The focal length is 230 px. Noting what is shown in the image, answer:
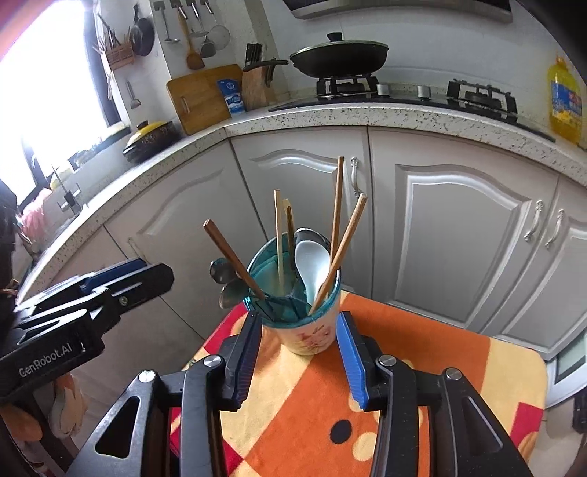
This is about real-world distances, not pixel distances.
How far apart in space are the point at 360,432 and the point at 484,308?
575 millimetres

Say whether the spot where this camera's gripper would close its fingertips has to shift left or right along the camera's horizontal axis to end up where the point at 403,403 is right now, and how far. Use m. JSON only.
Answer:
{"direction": "right", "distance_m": 0.034}

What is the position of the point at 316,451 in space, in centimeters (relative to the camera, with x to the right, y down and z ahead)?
(2.6, 24.0, 21.0)

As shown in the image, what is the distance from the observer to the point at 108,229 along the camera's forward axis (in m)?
0.419

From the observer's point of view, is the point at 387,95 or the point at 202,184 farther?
the point at 202,184

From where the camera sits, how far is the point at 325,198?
2.011ft

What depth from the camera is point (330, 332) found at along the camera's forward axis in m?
0.279

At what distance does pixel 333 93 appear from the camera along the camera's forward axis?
0.548 metres

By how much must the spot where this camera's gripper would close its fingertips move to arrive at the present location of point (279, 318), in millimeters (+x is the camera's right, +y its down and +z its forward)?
(-22, 40, 162)

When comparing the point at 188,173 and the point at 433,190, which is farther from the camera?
the point at 188,173

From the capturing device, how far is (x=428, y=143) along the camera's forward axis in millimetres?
344

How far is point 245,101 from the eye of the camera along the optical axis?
82.8cm

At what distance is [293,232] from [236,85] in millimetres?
932

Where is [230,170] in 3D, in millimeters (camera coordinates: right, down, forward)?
(-215, -300, 691)

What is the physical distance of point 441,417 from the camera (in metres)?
0.051

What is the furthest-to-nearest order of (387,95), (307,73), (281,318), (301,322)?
(307,73) > (387,95) > (281,318) > (301,322)

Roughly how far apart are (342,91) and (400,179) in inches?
15.04

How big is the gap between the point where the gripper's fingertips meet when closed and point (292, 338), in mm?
135

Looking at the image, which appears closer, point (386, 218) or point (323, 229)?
point (386, 218)

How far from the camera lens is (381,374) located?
76 millimetres

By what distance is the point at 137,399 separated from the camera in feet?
0.178

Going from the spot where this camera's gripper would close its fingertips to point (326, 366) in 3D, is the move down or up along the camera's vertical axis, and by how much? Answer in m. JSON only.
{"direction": "down", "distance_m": 0.114}

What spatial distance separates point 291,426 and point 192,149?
2.191 ft

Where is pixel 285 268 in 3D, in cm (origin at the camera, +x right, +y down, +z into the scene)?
(-1.3, 1.1, 30.9)

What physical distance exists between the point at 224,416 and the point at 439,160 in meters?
0.590

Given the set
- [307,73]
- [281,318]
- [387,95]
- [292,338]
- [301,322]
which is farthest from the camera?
[307,73]

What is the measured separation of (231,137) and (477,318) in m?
0.989
